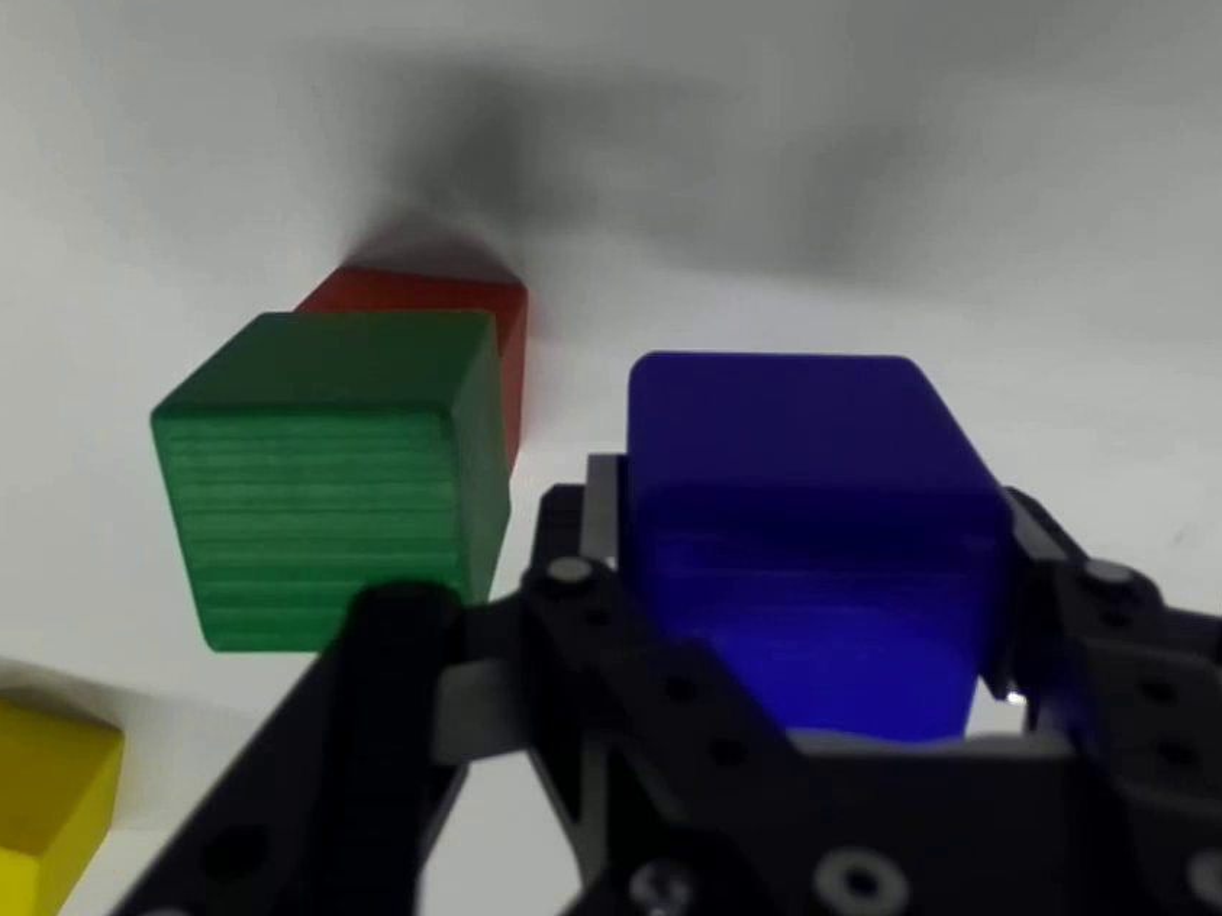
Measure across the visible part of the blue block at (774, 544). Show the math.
True size ≈ 5.2 cm
Opposite edges: (626, 540), (1010, 552)
Size in pixels = sqrt((1010 - 626)^2 + (552 - 540)^2) = 384 px
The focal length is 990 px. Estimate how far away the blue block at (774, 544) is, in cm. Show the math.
Depth = focal length * true size / size in pixels = 990 * 5.2 / 384 = 13.4 cm
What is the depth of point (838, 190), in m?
0.239
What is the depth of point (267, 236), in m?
0.253
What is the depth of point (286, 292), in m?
0.259
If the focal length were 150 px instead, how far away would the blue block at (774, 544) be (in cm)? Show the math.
Depth = focal length * true size / size in pixels = 150 * 5.2 / 384 = 2.0 cm
